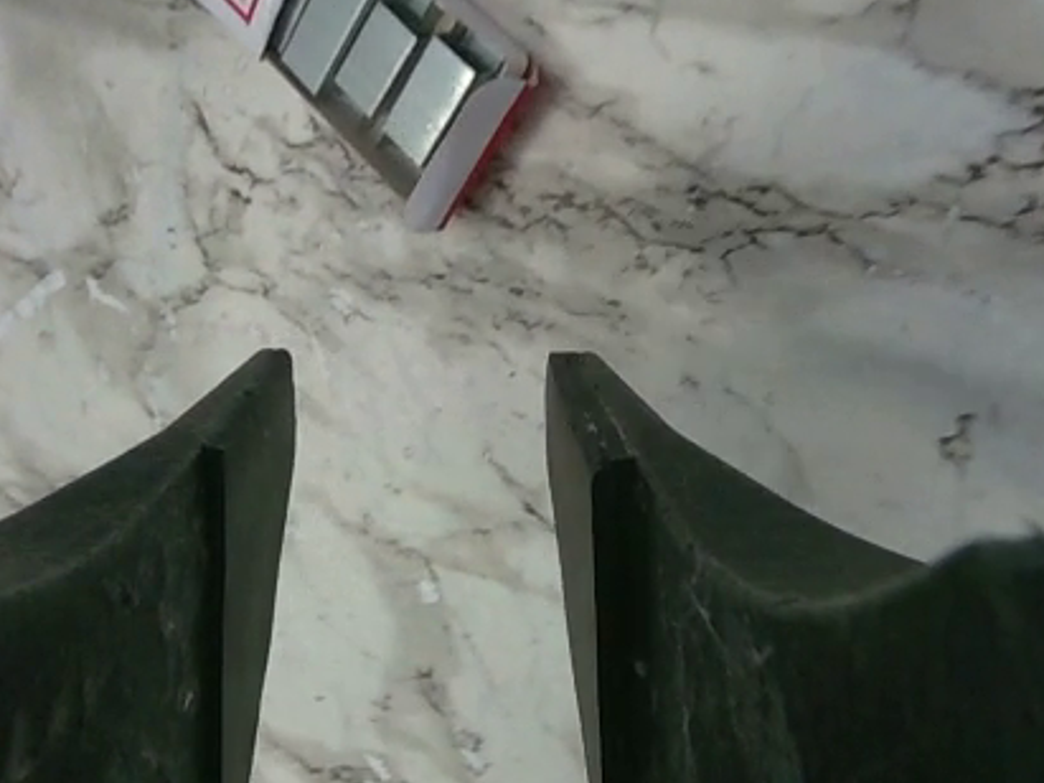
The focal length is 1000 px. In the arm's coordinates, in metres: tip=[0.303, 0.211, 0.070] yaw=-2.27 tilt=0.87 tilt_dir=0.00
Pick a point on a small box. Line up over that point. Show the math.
Small box: at (374, 36)
Spot straight below the gripper: (597, 282)
Error right in the picture ≈ -0.047 m
Error up in the picture ≈ 0.045 m
Picture right, in the arm's axes = (cos(yaw), sin(yaw)) = (cos(-2.27), sin(-2.27)) = (-0.644, -0.765)
Picture up, in the arm's axes = (-sin(yaw), cos(yaw)) = (0.765, -0.644)
Move = error right · picture right + error up · picture up = -0.047 · (-0.644, -0.765) + 0.045 · (0.765, -0.644) = (0.065, 0.007) m
New position = tip + move = (0.303, 0.211) + (0.065, 0.007) = (0.368, 0.218) m
Length of the move = √(0.065² + 0.007²) = 0.065 m
Lined up already (within 0.02 m)? 0.065 ≥ 0.02, so no
